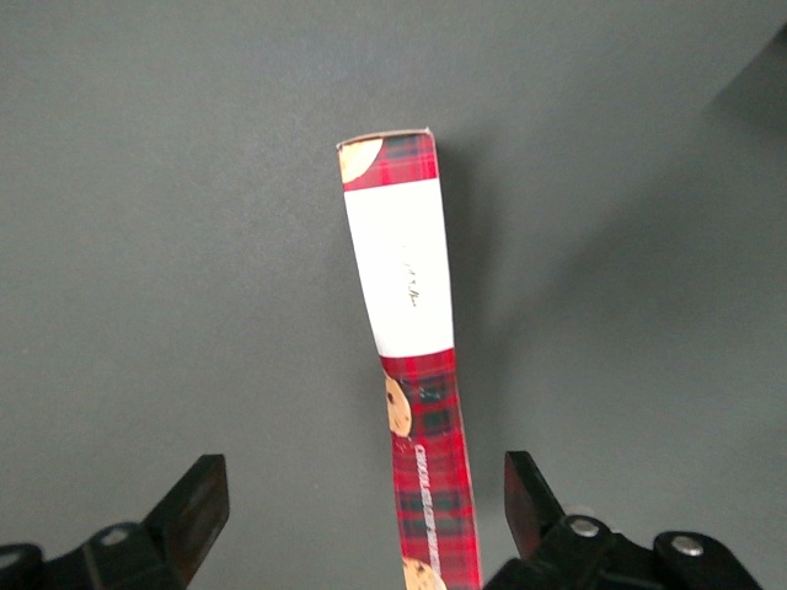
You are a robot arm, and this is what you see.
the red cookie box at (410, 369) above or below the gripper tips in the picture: Above.
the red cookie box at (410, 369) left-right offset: Right 2 centimetres.
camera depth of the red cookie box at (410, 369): 22 centimetres.
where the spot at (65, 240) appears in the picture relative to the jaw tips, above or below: Above.
